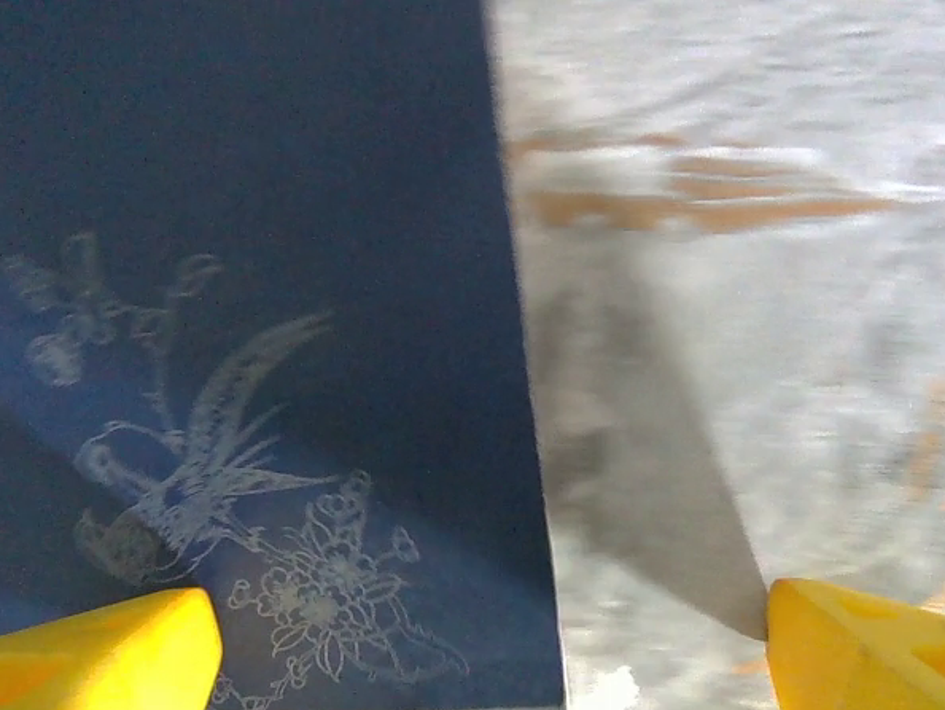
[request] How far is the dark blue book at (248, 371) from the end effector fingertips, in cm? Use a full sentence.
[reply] The dark blue book at (248, 371) sits 5.0 cm from the gripper's fingertips.
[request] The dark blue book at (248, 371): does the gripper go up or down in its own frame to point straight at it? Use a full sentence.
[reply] For pointing at the dark blue book at (248, 371), the required vertical shift in the gripper's own frame is up.
